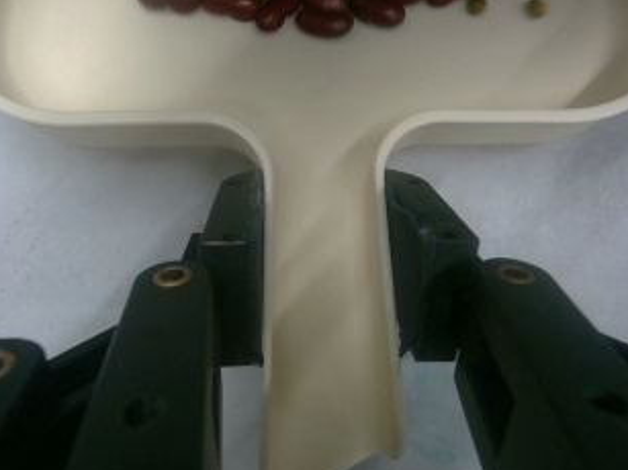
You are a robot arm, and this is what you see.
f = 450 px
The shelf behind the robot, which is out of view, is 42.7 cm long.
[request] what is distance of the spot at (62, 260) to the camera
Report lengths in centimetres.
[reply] 11.4 centimetres
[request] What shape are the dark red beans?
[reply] Oval, like kidneys
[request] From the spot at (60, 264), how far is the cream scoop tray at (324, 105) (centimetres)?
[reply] 8.0 centimetres
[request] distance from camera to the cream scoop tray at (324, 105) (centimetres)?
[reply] 10.8 centimetres
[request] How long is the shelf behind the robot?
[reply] 42.7 cm
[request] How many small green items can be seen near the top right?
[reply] There are two small green items near the top right.
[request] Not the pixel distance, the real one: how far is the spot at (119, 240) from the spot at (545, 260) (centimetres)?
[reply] 11.3 centimetres
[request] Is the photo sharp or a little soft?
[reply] A little soft
